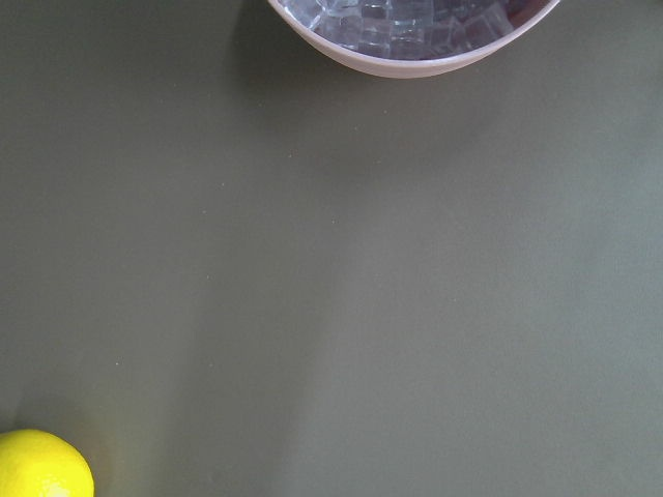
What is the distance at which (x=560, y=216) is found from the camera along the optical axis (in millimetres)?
343

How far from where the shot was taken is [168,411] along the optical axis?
0.360 metres

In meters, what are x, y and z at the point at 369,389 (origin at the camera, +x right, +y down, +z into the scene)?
(0.027, 0.105, 0.350)

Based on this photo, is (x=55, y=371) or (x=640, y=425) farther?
(x=55, y=371)

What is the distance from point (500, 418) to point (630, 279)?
135 mm

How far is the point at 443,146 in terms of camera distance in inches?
13.73

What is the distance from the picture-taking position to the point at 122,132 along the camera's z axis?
1.196ft

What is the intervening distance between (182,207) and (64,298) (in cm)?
11.6

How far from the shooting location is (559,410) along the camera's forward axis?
341 millimetres

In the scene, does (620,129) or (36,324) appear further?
(36,324)

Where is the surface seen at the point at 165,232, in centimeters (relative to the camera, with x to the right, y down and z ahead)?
(-12.6, -1.1, 36.2)

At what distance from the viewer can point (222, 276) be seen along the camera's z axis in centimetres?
35.9

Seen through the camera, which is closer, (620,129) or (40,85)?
(620,129)

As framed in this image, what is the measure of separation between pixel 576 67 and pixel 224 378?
13.49 inches

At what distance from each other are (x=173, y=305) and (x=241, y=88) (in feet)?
0.562

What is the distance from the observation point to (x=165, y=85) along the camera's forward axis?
0.363 m

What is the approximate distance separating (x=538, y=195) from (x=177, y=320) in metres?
0.280

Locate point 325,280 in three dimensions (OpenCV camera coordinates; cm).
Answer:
(-0.5, 2.4, 35.4)

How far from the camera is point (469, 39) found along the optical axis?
28.3 cm

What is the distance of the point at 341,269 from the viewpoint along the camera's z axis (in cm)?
35.3

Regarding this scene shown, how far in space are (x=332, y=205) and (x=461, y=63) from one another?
0.134 metres
